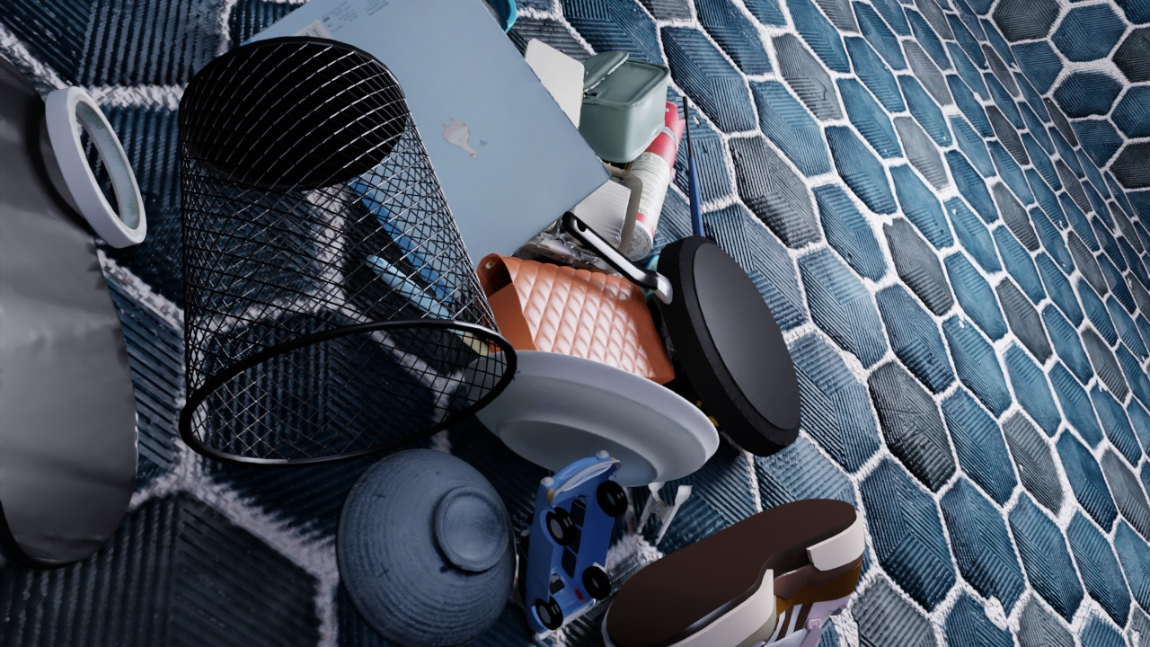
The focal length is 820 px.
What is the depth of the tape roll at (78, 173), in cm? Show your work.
Edge pixels: (51, 92), (128, 246)
Physical size ≈ 10.0 cm
Apparent size = √((128 − 51)² + (246 − 92)²) = 172 px
Distance = focal length × physical size / apparent size = 820 × 10.0 / 172 = 47.7 cm
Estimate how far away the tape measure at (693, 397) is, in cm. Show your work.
Edge pixels: (673, 358), (720, 432)
Physical size ≈ 8.2 cm
Apparent size = √((720 − 673)² + (432 − 358)²) = 88 px
Distance = focal length × physical size / apparent size = 820 × 8.2 / 88 = 76.4 cm
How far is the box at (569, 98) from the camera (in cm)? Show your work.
Edge pixels: (545, 43), (600, 269)
Physical size ≈ 20.7 cm
Apparent size = √((600 − 545)² + (269 − 43)²) = 233 px
Distance = focal length × physical size / apparent size = 820 × 20.7 / 233 = 72.8 cm
